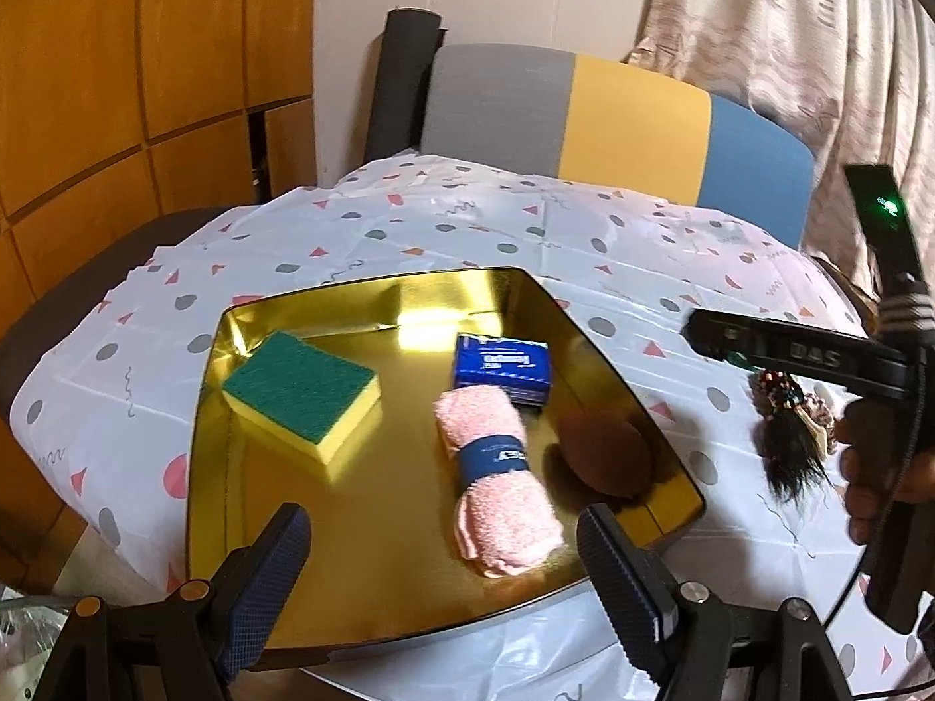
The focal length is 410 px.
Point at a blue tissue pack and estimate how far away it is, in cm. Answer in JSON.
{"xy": [501, 366], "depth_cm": 29.3}
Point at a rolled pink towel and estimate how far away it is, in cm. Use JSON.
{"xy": [496, 485], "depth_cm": 21.3}
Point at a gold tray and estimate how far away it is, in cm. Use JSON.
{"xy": [380, 568], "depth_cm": 21.4}
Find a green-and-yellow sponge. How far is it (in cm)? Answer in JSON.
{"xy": [303, 392], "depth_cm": 26.6}
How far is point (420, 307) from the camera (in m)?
0.368
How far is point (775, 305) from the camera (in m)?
0.510
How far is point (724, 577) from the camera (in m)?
0.205
